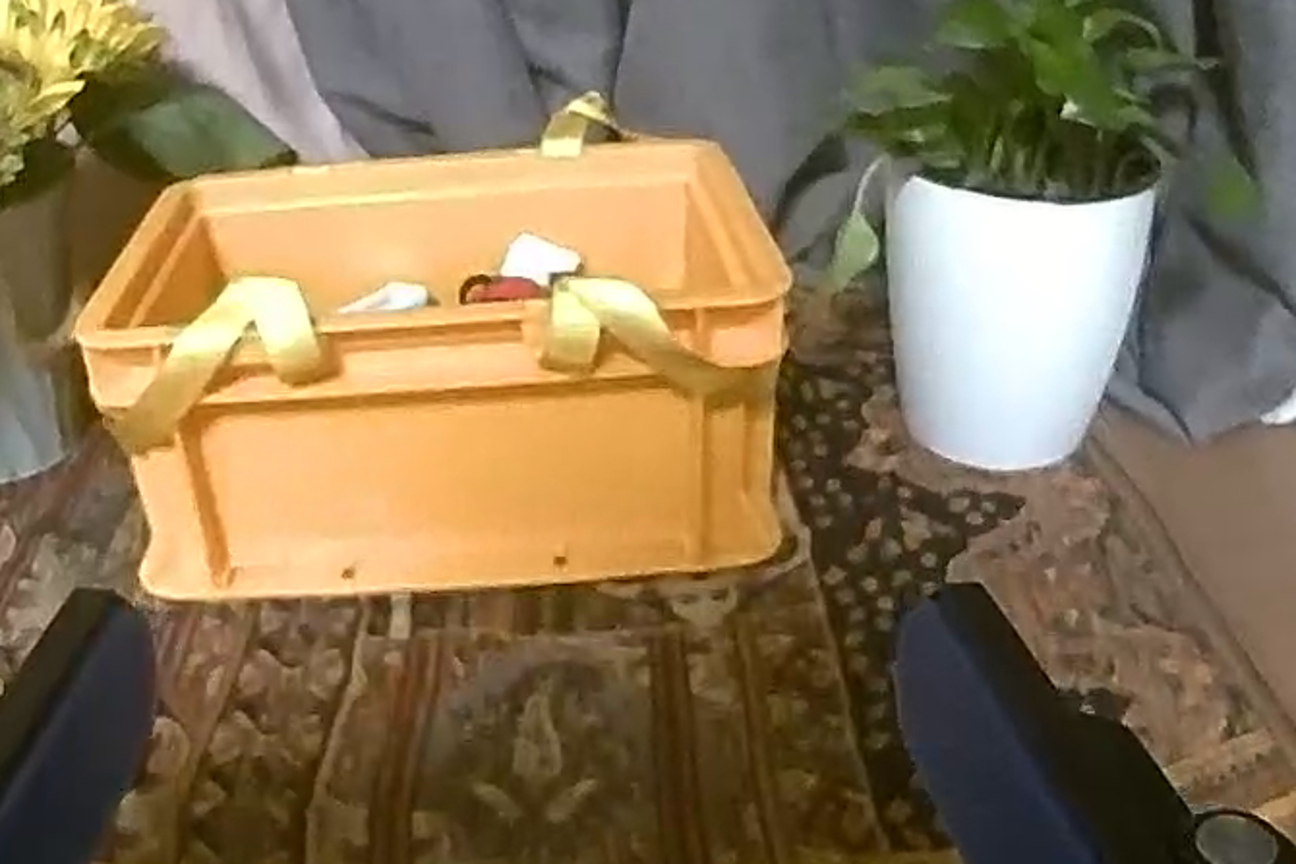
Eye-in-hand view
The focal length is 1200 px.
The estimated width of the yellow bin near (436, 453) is 279 millimetres.
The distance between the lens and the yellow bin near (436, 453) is 493 millimetres.
